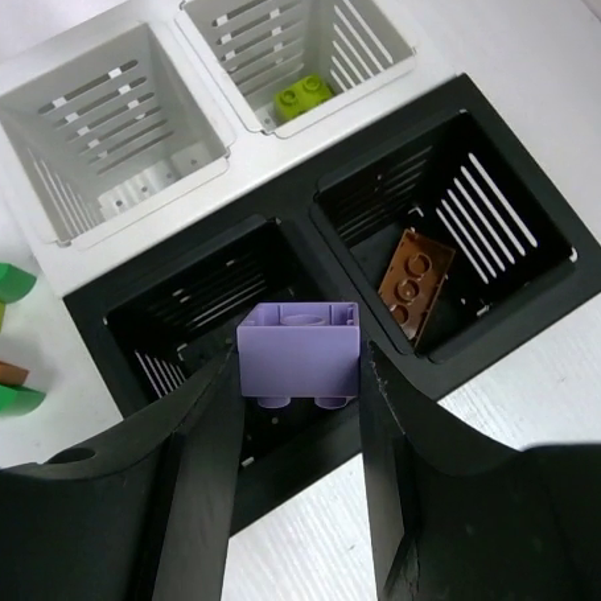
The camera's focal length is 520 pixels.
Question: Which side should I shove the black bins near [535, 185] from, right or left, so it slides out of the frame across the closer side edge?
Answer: left

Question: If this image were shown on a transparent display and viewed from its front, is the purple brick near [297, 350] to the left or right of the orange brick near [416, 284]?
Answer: left

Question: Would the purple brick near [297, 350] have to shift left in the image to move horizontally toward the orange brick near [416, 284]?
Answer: no

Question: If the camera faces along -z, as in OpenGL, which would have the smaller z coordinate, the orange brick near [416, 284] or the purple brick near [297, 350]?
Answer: the orange brick

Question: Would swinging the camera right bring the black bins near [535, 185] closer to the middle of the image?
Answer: yes

